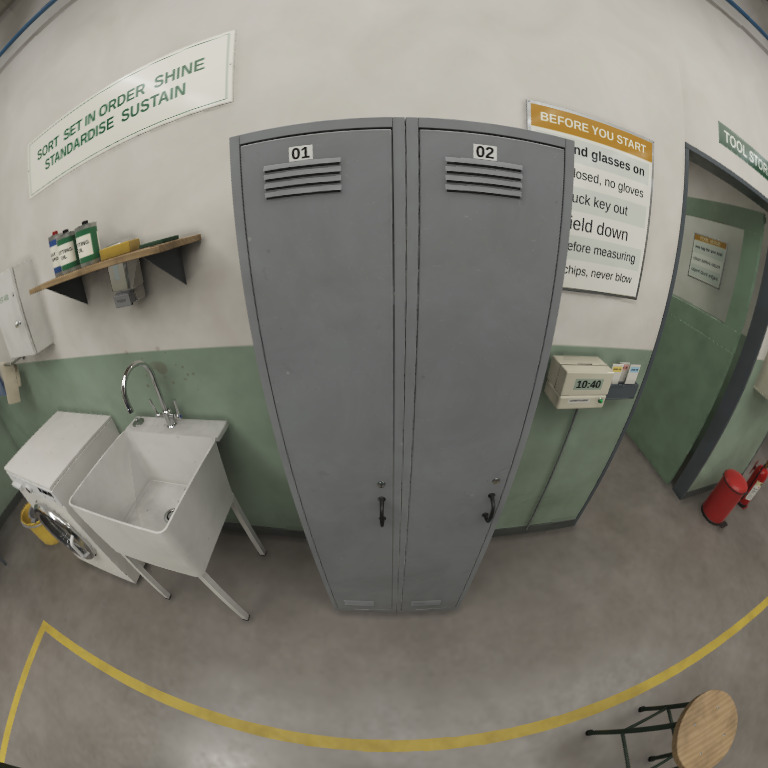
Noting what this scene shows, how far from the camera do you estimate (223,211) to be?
2.815 ft

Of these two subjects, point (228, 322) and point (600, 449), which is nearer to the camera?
point (228, 322)

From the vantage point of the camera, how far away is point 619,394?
1102 millimetres

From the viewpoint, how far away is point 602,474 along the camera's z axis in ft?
4.723

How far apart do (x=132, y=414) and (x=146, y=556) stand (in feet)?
2.364

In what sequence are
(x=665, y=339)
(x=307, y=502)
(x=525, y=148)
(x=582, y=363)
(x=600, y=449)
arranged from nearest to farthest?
(x=525, y=148), (x=307, y=502), (x=582, y=363), (x=600, y=449), (x=665, y=339)

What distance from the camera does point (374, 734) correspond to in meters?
0.790

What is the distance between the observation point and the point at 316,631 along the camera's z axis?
1232mm

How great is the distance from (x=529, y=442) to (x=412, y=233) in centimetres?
112.3

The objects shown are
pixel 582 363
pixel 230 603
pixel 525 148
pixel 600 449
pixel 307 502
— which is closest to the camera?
pixel 525 148

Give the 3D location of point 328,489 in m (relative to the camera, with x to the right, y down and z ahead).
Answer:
(-0.146, 0.277, 0.821)

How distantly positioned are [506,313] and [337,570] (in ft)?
3.411

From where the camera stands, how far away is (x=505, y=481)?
801 mm

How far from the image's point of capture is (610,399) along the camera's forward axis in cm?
119.8

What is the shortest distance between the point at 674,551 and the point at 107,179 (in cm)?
350.5

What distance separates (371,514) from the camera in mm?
874

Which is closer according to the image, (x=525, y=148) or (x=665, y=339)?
(x=525, y=148)

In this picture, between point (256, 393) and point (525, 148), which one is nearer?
point (525, 148)

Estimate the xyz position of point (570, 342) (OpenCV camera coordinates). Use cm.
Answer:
(68.9, -15.3, 107.1)

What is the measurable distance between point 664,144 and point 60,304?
8.600 feet

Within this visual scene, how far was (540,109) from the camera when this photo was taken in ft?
2.168

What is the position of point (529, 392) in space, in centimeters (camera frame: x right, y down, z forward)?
(31.2, 1.8, 65.7)

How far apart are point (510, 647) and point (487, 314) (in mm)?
1523
